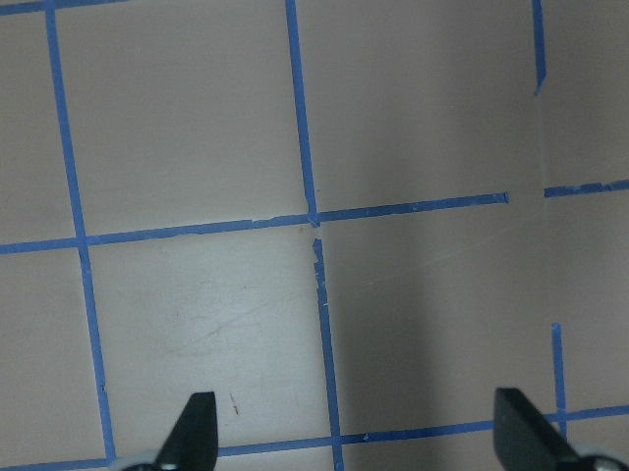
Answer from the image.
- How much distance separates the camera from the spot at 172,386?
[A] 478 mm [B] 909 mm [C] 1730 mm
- A
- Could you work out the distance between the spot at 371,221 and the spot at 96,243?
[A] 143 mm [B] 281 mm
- B
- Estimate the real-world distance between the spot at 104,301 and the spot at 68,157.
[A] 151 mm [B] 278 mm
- A
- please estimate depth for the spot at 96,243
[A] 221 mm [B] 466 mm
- B
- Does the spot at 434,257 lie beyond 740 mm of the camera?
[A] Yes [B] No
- B
